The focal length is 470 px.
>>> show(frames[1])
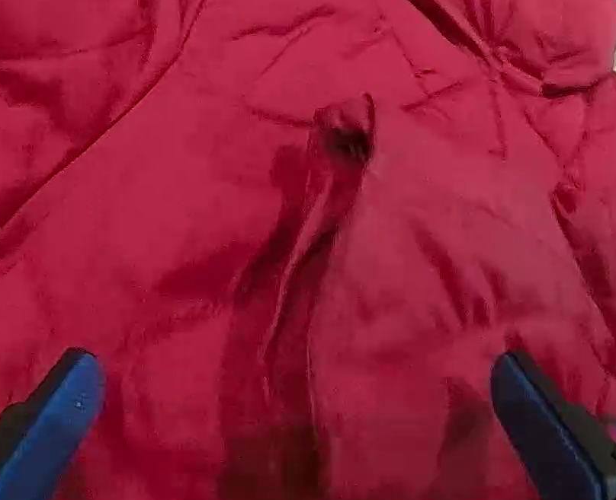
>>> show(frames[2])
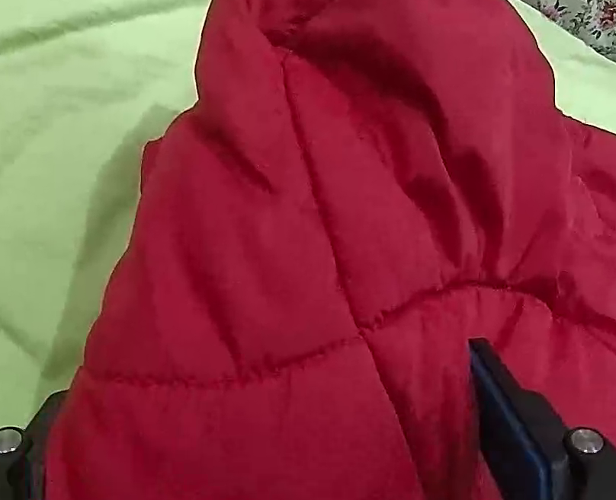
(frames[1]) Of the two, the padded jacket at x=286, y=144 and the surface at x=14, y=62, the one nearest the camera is the surface at x=14, y=62.
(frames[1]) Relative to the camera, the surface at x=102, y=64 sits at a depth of 4.9 inches.
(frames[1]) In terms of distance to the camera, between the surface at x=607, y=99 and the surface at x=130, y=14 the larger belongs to the surface at x=607, y=99.
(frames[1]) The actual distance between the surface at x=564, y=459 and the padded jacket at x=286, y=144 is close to 4.8 inches.
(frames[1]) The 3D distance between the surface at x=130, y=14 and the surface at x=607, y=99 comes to 12.6 inches.
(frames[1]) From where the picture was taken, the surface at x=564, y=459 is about 2.9 inches away.
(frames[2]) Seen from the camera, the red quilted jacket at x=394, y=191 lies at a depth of 4.7 inches.
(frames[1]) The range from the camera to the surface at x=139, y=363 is 4.8 inches.
